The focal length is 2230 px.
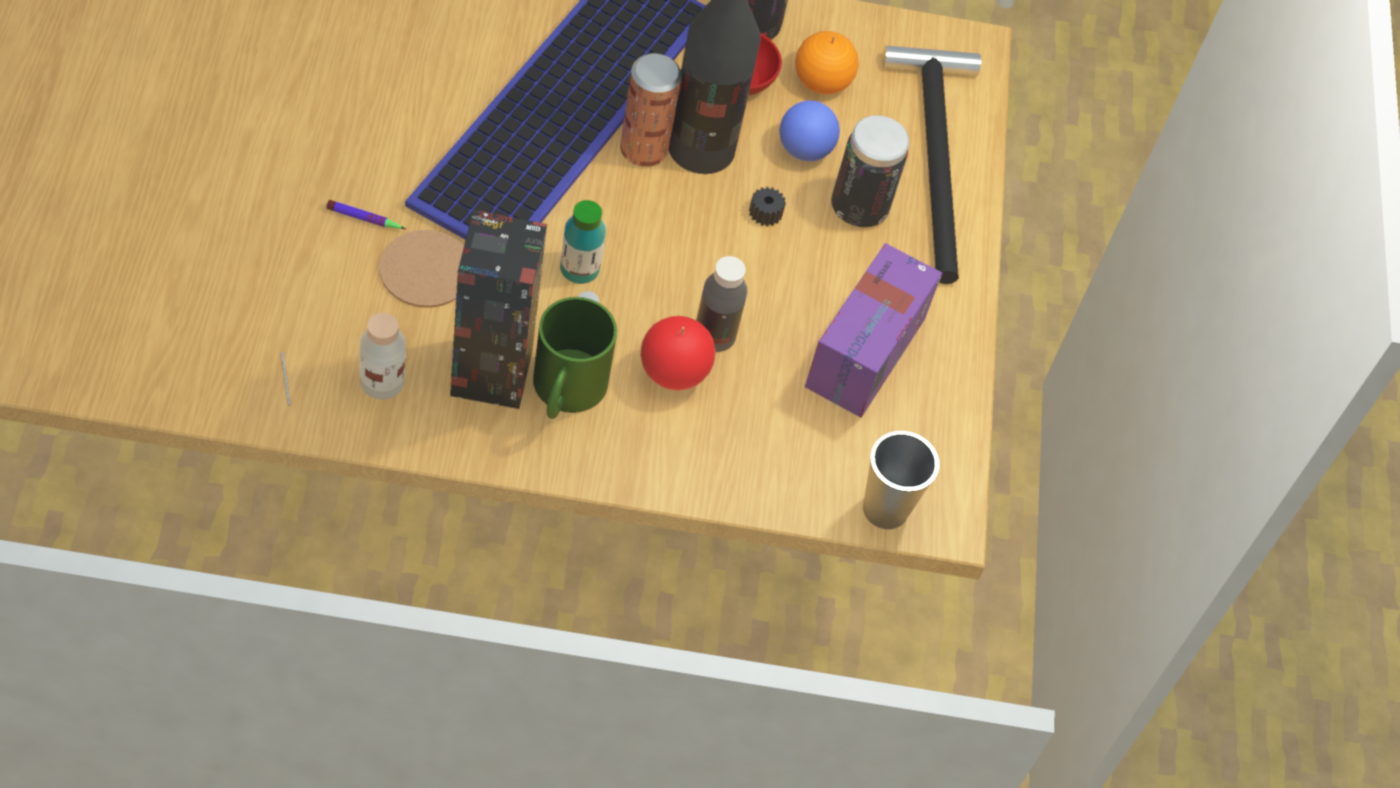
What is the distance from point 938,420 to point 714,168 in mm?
382

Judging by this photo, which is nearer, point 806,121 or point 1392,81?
point 1392,81

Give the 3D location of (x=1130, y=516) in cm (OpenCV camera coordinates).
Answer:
(50.1, 14.3, 259.5)

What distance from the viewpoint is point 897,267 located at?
2303mm

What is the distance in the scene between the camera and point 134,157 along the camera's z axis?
236.2 cm

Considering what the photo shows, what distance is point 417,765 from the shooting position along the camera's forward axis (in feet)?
6.744

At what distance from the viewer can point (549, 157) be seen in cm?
241.1

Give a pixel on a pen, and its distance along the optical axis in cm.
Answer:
[362, 215], 234.7 cm

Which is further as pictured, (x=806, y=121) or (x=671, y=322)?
(x=806, y=121)

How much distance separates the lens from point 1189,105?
2.641 meters

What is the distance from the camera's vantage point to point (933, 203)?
244.2 cm

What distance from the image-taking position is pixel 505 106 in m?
2.442

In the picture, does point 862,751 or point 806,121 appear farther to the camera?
point 806,121

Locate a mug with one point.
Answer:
[574, 340]

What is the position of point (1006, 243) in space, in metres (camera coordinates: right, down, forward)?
(0.464, -0.228, 3.374)

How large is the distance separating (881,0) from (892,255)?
1396 millimetres

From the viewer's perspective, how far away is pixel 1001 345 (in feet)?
10.729

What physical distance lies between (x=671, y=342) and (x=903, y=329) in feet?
0.776

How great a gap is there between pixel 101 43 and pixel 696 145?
66.2 centimetres
